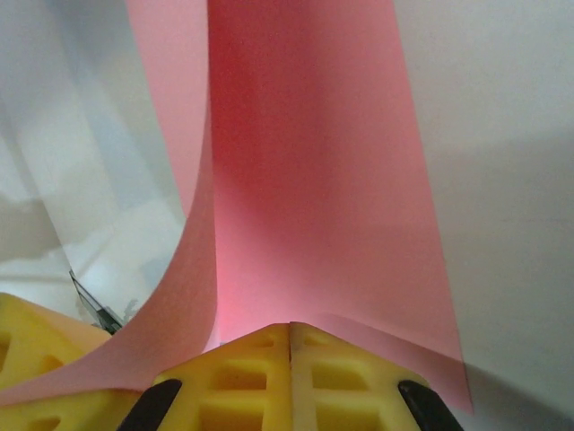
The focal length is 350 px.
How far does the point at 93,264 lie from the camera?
17.27 inches

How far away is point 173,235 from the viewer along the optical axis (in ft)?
0.641

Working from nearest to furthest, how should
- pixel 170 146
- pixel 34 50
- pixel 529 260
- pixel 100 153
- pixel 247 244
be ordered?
pixel 529 260 → pixel 247 244 → pixel 170 146 → pixel 100 153 → pixel 34 50

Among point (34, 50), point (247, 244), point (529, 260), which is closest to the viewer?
point (529, 260)

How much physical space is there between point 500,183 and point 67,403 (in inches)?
3.57

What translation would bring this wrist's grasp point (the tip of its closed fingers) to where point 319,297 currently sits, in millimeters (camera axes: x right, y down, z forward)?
(9, -8, 15)

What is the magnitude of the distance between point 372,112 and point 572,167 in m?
0.036

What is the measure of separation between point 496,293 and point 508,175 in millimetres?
24

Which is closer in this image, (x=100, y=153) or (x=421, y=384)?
(x=421, y=384)

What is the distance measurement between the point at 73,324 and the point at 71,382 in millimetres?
24

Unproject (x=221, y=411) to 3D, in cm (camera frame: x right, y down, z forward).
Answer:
(-1.1, 3.3, 5.9)

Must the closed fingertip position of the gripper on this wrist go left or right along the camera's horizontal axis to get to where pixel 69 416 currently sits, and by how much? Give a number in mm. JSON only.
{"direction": "left", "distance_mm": 43}

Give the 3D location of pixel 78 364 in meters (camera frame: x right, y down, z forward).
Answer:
(-0.041, 0.030, 0.070)

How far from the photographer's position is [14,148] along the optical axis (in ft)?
1.956

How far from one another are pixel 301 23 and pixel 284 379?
0.245 feet

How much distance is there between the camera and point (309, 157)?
0.092 m

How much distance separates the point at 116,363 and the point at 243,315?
0.255 feet

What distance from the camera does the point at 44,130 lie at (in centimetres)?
36.7

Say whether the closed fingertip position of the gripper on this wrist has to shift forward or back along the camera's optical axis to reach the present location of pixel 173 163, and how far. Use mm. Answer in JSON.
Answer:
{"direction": "forward", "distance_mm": 66}

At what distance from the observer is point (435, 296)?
0.257ft

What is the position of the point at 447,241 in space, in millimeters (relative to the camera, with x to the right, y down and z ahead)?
(33, 5, 72)

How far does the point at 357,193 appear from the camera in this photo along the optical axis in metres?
0.084

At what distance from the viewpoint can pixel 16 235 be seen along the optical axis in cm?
61.0

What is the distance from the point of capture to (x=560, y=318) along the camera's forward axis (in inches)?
2.40

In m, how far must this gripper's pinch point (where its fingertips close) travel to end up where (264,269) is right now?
0.038

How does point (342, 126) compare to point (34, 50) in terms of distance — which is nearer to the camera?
point (342, 126)

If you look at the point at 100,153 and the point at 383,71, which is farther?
the point at 100,153
